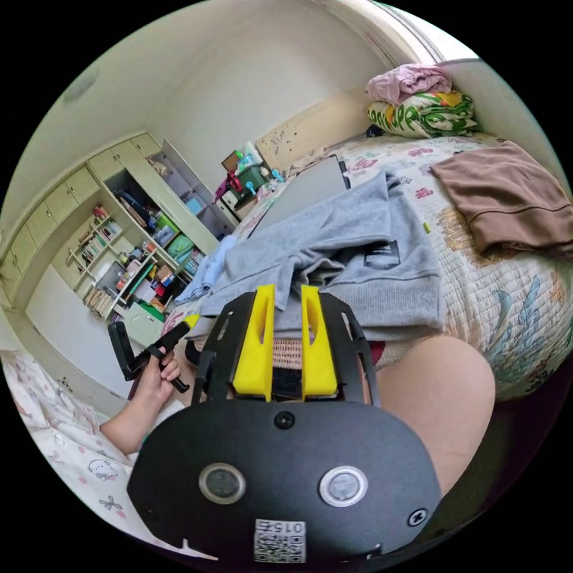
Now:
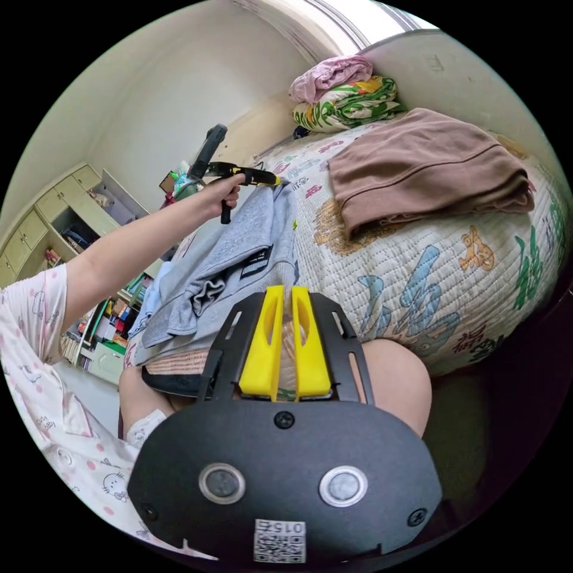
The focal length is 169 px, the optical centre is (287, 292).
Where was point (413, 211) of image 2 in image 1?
[527, 243]
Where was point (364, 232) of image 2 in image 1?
[492, 250]
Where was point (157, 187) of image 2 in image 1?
[220, 164]
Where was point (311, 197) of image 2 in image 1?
[425, 199]
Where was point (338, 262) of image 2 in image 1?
[474, 272]
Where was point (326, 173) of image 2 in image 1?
[433, 179]
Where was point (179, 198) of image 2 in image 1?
[242, 178]
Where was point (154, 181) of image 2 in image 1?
[216, 158]
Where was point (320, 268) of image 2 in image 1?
[461, 275]
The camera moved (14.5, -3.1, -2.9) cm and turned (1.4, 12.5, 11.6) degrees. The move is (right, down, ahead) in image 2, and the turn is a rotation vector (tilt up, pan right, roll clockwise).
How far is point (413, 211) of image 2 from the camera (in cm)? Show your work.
In image 1: (527, 243)
Lens distortion: too large to triangulate
Depth ≈ 16.8 cm
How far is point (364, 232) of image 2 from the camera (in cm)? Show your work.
In image 1: (492, 250)
Lens distortion: too large to triangulate
Depth ≈ 22.7 cm
